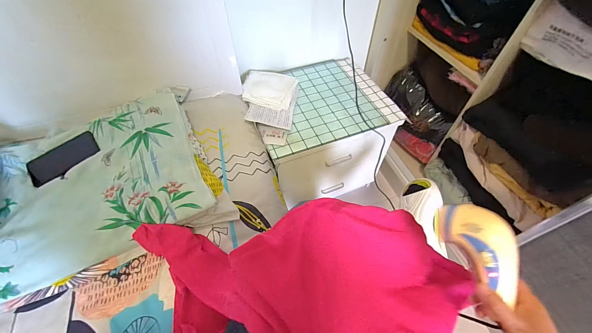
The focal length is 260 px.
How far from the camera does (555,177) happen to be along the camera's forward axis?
2.227ft

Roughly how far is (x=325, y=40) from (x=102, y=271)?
998mm

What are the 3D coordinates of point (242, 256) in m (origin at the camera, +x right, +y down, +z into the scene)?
(-0.073, 0.124, 0.351)

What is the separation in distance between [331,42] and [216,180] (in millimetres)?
710

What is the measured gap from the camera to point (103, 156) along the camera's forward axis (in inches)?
24.88

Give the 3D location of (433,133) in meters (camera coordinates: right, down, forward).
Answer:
(0.587, -0.141, 1.088)

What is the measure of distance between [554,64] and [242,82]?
899mm

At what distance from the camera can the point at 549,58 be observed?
0.655 meters

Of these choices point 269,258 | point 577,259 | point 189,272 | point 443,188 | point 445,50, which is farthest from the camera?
point 443,188

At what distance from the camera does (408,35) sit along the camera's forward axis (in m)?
1.074

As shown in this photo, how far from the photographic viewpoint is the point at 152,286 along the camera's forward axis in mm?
536

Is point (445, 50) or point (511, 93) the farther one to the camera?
point (445, 50)

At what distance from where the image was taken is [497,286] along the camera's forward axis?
323mm

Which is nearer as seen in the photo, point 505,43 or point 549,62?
point 549,62

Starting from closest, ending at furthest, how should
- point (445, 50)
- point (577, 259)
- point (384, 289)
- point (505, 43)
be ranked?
point (384, 289) → point (577, 259) → point (505, 43) → point (445, 50)

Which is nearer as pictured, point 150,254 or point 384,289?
point 384,289

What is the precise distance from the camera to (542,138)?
2.293 feet

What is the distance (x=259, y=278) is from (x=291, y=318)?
6.0cm

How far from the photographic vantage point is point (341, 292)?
33.7 cm

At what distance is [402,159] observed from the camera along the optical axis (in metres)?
1.216

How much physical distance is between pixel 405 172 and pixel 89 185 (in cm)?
117.6

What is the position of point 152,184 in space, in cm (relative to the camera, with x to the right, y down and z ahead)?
(-32.7, 4.1, 58.1)

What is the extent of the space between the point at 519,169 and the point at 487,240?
1.962 feet
